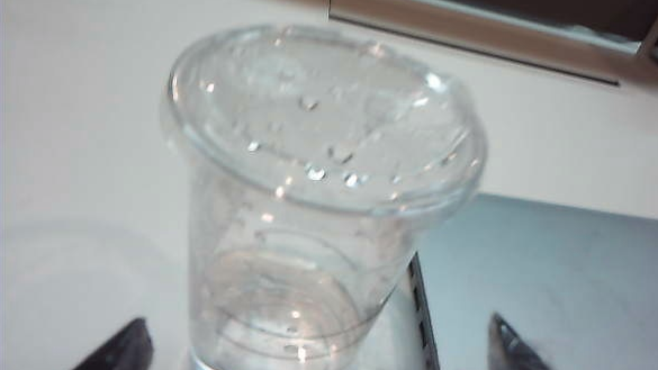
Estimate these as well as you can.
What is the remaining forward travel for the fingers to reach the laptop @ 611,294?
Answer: 15.1 cm
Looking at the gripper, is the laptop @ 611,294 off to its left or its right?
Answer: right
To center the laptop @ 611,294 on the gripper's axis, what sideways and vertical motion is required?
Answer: right: 14.9 cm, down: 14.7 cm
